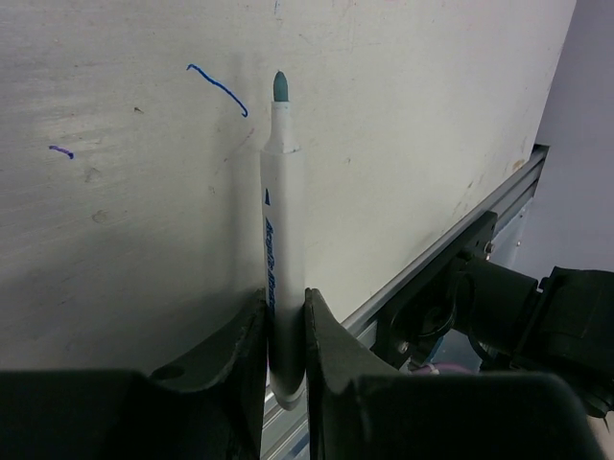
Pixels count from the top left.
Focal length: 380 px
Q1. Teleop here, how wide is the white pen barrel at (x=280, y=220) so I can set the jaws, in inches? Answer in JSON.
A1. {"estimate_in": 0.5}

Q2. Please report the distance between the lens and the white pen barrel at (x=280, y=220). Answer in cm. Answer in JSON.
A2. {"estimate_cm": 10.5}

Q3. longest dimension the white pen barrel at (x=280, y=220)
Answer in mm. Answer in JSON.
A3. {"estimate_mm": 111}

